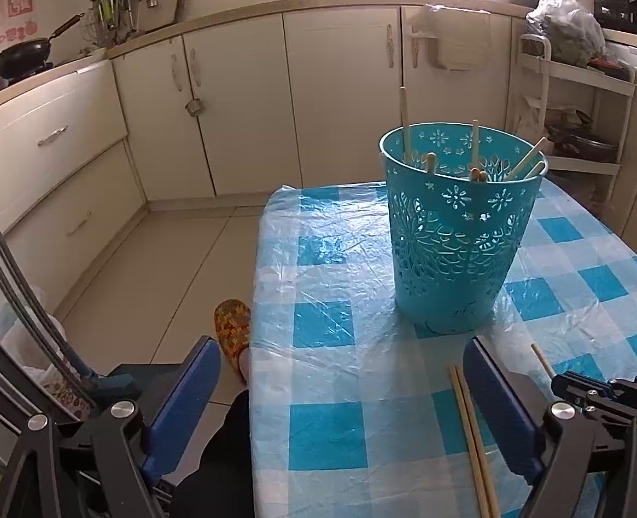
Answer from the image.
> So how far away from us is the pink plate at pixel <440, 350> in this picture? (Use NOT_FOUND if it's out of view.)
NOT_FOUND
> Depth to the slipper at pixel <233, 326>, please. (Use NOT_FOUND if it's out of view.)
Looks like 28.6 inches.
